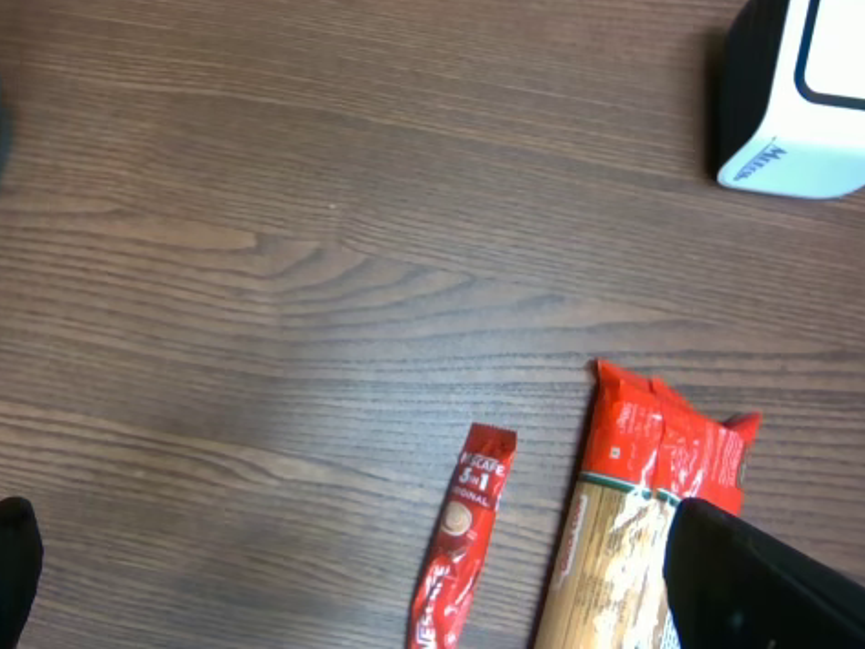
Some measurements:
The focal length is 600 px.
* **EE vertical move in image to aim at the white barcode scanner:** up
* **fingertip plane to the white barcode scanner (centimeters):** 27.0
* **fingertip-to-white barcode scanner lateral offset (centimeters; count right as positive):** 26.1
